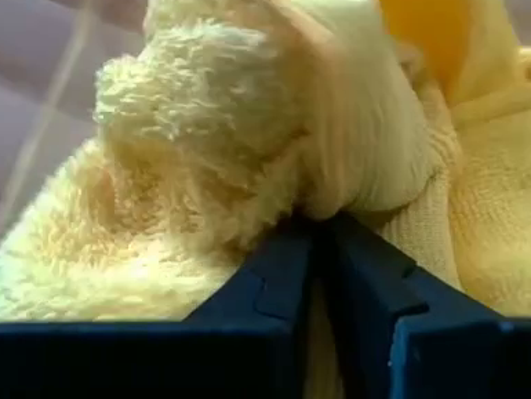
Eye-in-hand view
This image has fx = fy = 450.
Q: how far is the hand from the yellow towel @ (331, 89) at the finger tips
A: 3.8 cm
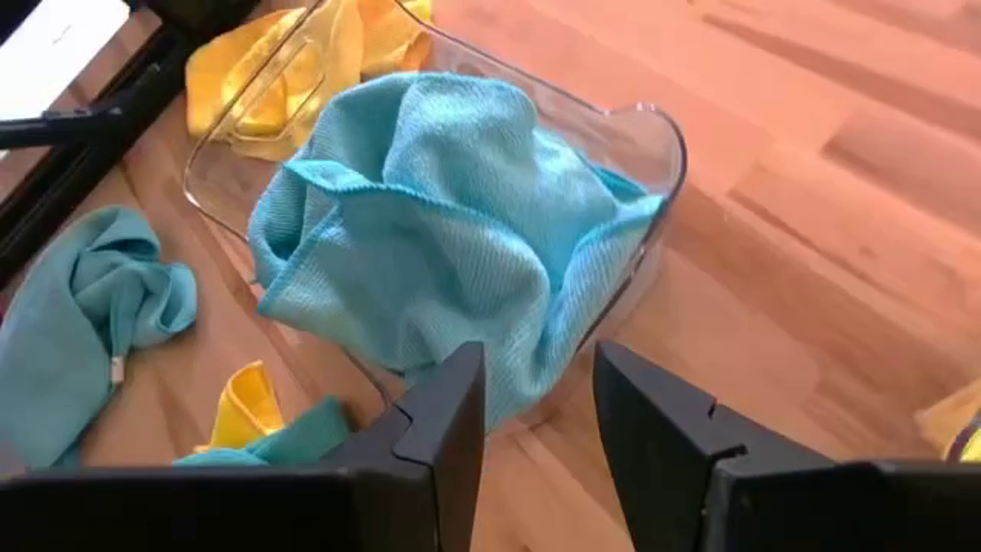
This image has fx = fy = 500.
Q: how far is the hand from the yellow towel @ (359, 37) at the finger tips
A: 38.0 cm
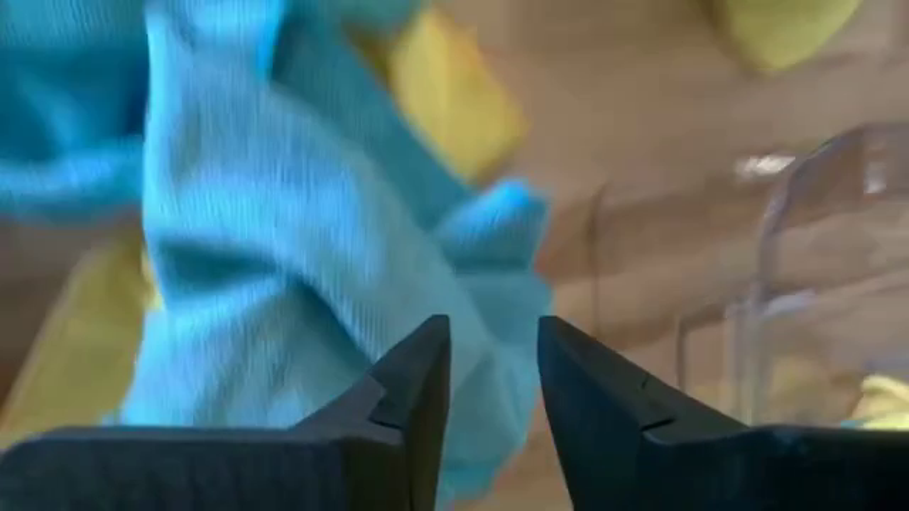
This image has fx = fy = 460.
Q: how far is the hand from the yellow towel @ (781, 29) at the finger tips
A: 21.0 cm
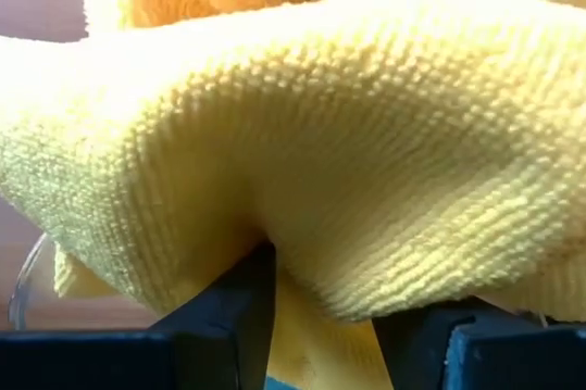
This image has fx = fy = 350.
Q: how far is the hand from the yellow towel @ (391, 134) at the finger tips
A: 5.6 cm
